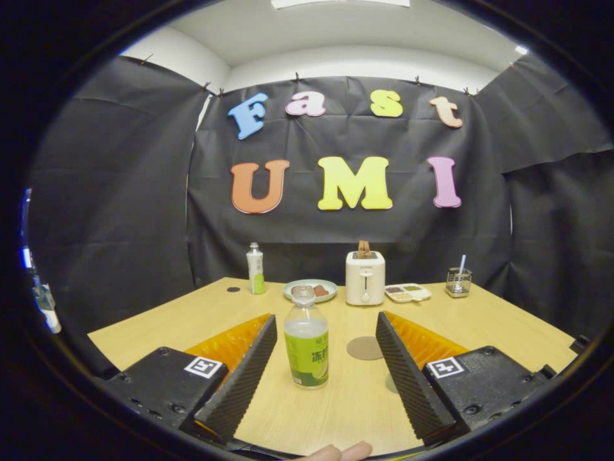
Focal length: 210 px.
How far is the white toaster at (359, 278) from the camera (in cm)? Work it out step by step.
True size ≈ 11.8 cm
Endpoints: (345, 278), (384, 278)
Apparent size = 384 - 345 = 39 px
Distance from the camera = focal length * true size / apparent size = 210 * 11.8 / 39 = 63.5 cm
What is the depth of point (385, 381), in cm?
23.2
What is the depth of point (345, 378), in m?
0.250
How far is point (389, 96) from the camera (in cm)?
91.5
